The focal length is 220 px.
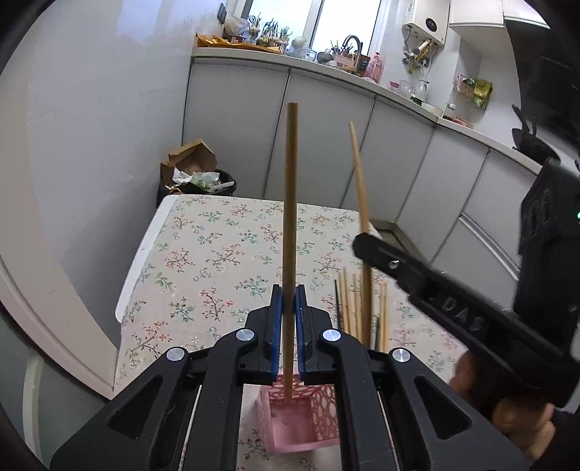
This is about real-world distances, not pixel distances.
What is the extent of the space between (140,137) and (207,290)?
455 mm

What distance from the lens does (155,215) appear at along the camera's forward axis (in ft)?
1.508

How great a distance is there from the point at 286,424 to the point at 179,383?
22.8 cm

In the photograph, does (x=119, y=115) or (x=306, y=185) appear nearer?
(x=119, y=115)

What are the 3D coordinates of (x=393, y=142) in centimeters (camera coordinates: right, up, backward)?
(51.2, 47.3, -95.7)

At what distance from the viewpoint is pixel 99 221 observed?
333mm

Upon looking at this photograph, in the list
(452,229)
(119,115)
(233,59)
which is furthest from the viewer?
(452,229)

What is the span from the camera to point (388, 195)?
1.146m

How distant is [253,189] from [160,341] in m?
0.858

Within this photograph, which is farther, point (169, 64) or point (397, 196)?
point (397, 196)

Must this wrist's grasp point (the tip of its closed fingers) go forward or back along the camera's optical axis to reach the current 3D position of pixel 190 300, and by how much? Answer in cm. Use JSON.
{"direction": "forward", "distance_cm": 18.0}

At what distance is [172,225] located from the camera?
432 mm

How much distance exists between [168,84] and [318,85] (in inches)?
23.06

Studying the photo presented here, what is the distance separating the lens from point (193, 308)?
302mm

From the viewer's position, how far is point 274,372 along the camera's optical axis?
0.067 meters

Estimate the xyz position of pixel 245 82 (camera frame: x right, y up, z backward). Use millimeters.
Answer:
(-176, 618, -721)

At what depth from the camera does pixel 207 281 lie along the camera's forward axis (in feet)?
1.144

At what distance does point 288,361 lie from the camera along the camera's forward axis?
0.115 meters

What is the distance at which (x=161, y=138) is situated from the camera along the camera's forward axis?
23.50 inches

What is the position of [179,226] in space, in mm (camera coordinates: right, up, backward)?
(-234, 23, -431)

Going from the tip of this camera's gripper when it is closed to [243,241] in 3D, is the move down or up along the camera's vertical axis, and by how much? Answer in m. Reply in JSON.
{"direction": "up", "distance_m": 0.027}

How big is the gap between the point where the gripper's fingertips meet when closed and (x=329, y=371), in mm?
66

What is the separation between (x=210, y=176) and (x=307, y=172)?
0.501 meters

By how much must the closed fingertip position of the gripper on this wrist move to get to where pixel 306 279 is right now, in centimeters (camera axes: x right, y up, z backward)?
(3.1, -4.3, -28.1)

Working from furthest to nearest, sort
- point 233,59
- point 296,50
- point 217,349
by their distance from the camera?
point 296,50, point 233,59, point 217,349

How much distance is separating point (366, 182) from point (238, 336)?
113.0 cm

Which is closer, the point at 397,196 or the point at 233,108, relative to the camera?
the point at 233,108
